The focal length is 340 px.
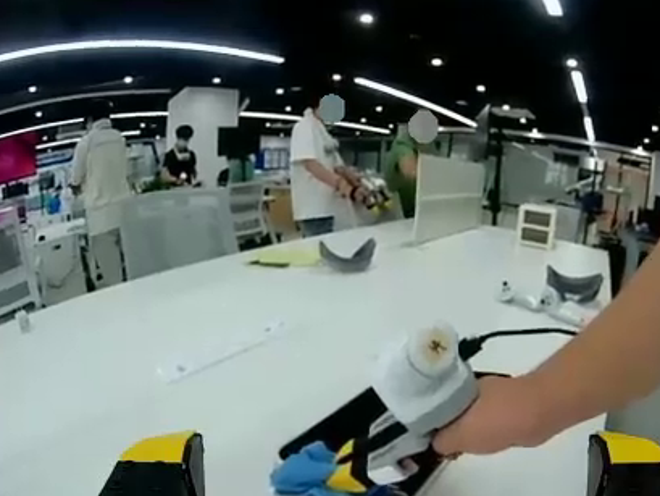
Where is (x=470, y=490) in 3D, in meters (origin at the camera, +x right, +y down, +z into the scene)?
(0.141, 0.258, 0.276)

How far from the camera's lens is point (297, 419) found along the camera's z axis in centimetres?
41.1

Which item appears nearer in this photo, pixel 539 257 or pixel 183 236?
pixel 183 236

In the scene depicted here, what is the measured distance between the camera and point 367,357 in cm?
56.0

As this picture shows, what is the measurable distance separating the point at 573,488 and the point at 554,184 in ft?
19.667

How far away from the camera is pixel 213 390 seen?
0.471 metres

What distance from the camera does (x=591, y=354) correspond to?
0.166 meters

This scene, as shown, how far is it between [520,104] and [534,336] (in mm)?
6047

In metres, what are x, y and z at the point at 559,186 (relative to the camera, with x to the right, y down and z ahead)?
(3.829, -1.171, 4.847)

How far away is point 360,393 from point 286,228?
185.05 inches

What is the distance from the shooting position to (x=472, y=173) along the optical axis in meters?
1.662

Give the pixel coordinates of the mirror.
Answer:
[352,425]

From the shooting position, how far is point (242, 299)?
0.822 metres

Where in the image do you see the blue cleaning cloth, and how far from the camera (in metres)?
[309,469], 0.288 metres

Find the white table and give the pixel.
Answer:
(94, 377)

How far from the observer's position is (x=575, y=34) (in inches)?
102.61

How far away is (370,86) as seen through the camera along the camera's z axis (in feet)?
17.476

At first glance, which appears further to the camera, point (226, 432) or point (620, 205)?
point (620, 205)

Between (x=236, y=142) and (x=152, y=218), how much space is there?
3255 mm

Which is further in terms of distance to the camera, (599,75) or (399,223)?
(599,75)
